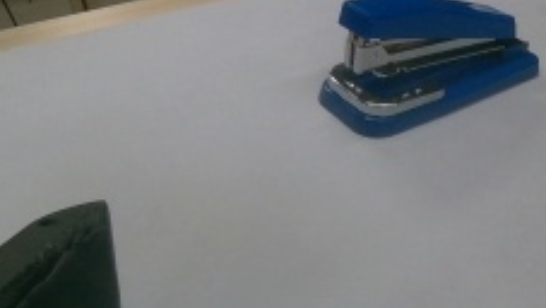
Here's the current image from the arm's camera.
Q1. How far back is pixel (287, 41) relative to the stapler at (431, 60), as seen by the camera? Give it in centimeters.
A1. Around 8.2 cm deeper.

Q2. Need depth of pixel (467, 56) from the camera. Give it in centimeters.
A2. Approximately 29.2 cm.

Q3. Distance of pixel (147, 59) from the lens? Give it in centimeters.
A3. The camera is 35.0 cm from pixel (147, 59).

